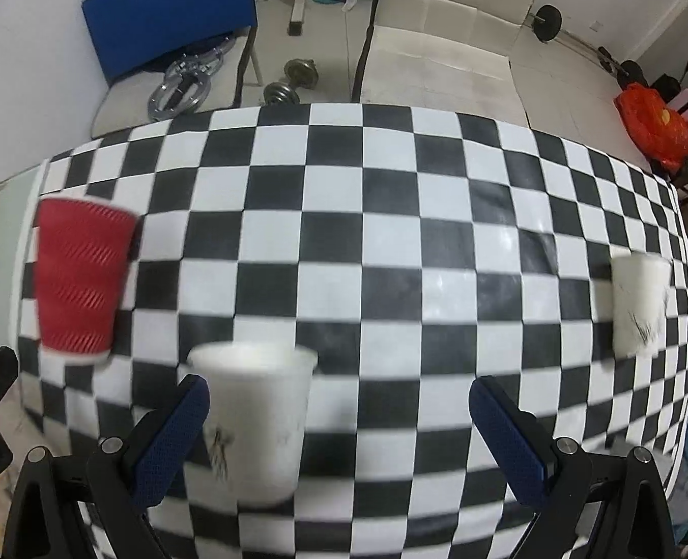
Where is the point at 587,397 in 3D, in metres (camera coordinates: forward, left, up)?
(0.206, -0.223, -0.105)

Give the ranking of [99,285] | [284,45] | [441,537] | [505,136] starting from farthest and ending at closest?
[284,45]
[505,136]
[441,537]
[99,285]

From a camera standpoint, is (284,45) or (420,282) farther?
(284,45)

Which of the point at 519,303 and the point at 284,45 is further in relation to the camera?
the point at 284,45

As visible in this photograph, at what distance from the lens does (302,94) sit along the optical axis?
105.1cm

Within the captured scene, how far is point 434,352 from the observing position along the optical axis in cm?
20.7

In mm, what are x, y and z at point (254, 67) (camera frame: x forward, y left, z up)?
(1023, 357, 861)

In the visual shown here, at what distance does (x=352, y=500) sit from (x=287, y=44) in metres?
1.56

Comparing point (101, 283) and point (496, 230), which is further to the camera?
point (496, 230)

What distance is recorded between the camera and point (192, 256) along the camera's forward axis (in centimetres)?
20.9

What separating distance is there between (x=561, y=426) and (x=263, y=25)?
1.79 meters

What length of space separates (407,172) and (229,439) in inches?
8.48

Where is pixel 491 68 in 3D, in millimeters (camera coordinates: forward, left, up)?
(638, -403, 575)

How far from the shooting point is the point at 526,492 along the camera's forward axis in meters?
0.06

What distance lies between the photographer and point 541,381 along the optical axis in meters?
0.21

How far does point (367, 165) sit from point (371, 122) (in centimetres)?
4.4

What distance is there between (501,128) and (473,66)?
60.2 cm

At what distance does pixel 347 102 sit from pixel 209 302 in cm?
110.1

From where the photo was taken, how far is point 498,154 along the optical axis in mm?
238

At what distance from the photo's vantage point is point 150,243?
20.9 cm

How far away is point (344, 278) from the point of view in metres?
0.21

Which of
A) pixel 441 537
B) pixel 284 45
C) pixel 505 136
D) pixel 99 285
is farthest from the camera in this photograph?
pixel 284 45

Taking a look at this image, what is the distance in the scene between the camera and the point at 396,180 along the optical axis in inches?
8.92
